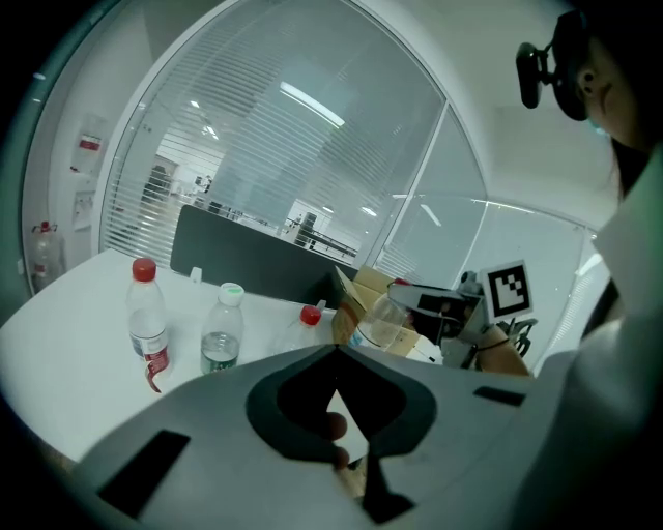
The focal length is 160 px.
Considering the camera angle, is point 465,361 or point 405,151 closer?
point 465,361

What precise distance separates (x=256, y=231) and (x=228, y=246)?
112 millimetres

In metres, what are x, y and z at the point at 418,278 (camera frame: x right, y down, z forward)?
(0.638, 0.097, 1.105)

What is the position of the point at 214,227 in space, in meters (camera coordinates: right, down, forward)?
(-0.393, -0.129, 0.435)

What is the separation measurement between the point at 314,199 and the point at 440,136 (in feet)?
3.253

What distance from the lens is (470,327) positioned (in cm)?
14.0

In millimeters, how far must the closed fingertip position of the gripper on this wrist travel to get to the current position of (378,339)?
142

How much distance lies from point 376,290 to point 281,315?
1.376ft

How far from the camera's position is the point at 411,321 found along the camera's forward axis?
23.7 cm

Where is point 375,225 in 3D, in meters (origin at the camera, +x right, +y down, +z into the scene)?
(0.218, -0.217, 0.793)

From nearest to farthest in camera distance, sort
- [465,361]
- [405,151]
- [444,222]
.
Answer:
1. [465,361]
2. [405,151]
3. [444,222]

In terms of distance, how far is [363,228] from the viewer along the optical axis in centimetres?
77.0

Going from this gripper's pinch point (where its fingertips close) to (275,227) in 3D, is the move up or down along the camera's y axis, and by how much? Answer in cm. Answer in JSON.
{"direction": "up", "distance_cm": 21.1}

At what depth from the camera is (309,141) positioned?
1.689 ft

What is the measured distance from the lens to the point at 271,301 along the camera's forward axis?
0.607 metres

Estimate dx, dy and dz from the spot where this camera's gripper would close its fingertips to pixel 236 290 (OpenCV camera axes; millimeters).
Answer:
(-136, -22, 76)

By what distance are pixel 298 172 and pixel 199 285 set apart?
1.842ft

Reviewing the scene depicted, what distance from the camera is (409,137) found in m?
0.662

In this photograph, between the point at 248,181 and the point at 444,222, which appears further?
the point at 444,222

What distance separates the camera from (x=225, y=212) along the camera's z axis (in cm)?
49.1

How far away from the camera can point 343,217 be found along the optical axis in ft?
2.318

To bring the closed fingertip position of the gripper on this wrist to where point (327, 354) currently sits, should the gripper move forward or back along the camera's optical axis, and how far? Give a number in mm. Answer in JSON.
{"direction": "back", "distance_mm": 20}

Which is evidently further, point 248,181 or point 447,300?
point 248,181

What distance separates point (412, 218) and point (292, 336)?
3.023 ft

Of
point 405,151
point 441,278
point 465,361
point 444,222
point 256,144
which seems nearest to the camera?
point 465,361

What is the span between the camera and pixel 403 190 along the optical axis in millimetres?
781

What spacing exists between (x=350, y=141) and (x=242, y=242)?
23.95 inches
